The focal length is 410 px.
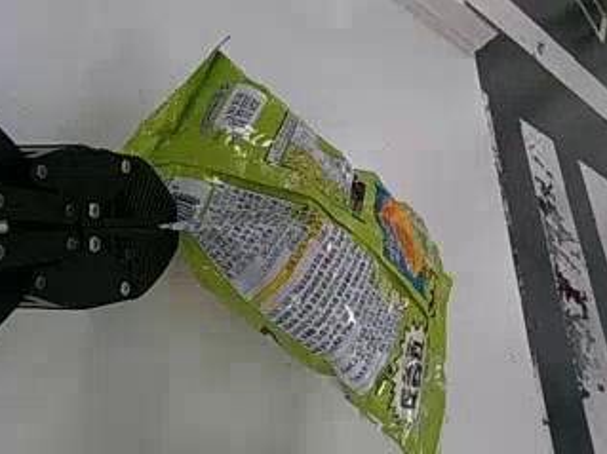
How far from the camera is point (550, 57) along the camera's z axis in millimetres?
3413

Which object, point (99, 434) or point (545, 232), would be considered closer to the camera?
point (99, 434)

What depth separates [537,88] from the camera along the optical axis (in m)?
2.977

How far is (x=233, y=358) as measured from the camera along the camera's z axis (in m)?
0.250

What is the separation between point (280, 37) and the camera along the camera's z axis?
38.1 cm

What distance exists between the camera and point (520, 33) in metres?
3.177

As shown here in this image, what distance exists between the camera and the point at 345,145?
0.378m

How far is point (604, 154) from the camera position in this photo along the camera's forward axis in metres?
3.323

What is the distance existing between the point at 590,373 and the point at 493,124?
1.382 meters

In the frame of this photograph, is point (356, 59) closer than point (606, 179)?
Yes

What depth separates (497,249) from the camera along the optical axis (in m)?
0.459

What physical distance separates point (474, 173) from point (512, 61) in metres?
2.920

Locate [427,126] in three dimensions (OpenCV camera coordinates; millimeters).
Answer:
(140, -115, 468)

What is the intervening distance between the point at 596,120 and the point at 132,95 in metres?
4.275

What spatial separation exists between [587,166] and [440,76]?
312.5 centimetres

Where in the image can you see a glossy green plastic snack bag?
(305, 263)

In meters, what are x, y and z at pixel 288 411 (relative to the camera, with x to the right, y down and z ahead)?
(-0.010, 0.115, 0.258)

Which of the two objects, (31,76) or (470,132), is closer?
(31,76)
